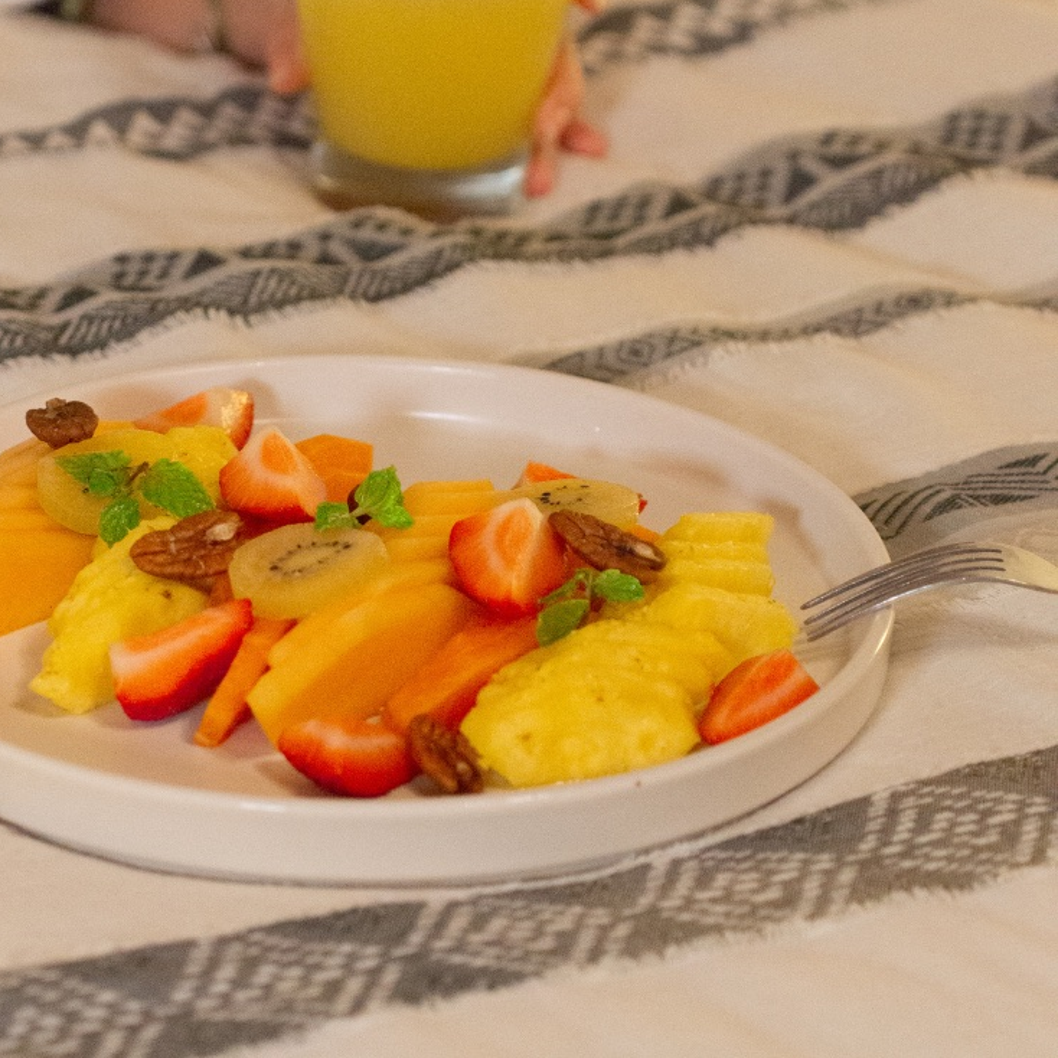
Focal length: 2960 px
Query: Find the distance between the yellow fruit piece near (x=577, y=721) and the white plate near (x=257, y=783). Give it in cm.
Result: 6.9 cm
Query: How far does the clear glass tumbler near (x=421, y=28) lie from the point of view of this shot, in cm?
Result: 91.9 cm
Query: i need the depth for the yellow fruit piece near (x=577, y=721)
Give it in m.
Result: 0.613 m
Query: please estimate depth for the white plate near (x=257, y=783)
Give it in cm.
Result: 62.6 cm
